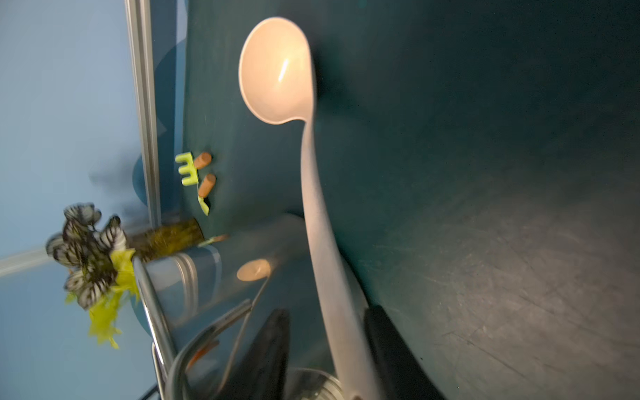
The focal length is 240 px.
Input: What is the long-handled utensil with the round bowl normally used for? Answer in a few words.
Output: Scooping and serving liquids
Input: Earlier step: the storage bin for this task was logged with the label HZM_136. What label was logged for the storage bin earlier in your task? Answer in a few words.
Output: HZM_136
Input: Would the point at (x=451, y=286) be farther from the viewpoint than the point at (x=196, y=69)?
Output: No
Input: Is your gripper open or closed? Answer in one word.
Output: Open
Input: distance from camera to the spot @ (x=91, y=254)?
Output: 51.1 centimetres
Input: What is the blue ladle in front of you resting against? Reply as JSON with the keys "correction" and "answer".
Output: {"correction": "The ladle is white or cream, not blue.", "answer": "Its handle is between your dark gripper fingers."}
Input: How far is the point at (x=108, y=233) from where the picture was taken?
Output: 52.6 centimetres
